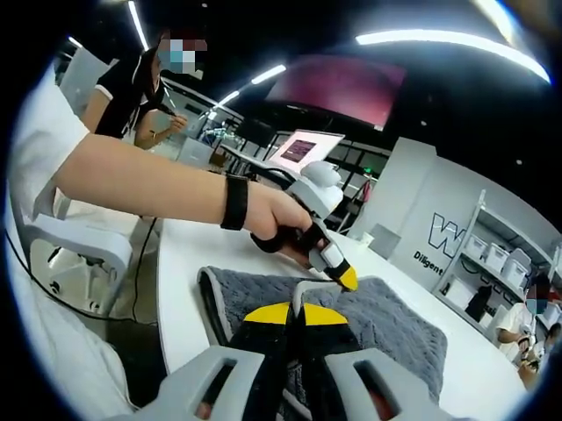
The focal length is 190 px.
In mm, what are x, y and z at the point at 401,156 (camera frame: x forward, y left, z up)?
(2473, -1770, 1000)

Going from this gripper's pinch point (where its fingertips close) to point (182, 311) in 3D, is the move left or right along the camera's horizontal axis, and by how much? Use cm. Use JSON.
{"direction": "left", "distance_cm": 9.3}

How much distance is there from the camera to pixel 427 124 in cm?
185.2

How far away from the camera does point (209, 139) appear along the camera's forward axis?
3.845 meters

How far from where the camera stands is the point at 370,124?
1.730 ft

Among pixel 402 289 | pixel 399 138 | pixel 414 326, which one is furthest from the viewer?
pixel 399 138

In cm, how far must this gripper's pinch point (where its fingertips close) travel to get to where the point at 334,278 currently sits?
13.7

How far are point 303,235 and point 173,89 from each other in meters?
6.565

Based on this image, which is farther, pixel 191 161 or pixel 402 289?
pixel 191 161

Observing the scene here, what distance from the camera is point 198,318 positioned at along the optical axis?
4.42 inches

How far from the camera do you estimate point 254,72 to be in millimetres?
3086

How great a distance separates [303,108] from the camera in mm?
675

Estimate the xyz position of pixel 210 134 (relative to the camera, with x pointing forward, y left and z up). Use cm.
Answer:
(380.6, 192.4, 201.5)

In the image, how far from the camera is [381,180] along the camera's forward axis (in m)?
2.649

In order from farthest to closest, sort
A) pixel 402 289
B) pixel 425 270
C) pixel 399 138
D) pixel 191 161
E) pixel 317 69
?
pixel 191 161 > pixel 399 138 > pixel 425 270 > pixel 317 69 > pixel 402 289

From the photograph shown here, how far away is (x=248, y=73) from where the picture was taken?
10.454ft

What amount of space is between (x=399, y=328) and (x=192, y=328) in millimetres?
263

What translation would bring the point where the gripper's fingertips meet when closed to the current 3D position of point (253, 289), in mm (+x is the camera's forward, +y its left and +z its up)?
(35, 47, -11)

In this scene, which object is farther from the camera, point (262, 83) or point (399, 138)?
point (262, 83)

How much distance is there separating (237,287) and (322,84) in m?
0.806

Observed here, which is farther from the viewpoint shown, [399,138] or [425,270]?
[399,138]

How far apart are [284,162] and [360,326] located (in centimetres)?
69.7

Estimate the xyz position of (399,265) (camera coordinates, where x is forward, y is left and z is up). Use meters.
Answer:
(2.354, -1.596, -0.686)

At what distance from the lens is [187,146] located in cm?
320.6

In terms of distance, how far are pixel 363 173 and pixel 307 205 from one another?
391.1 centimetres

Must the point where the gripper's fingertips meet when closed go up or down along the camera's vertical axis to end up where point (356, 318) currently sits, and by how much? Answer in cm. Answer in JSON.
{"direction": "down", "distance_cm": 6.8}

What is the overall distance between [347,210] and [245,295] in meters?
2.781
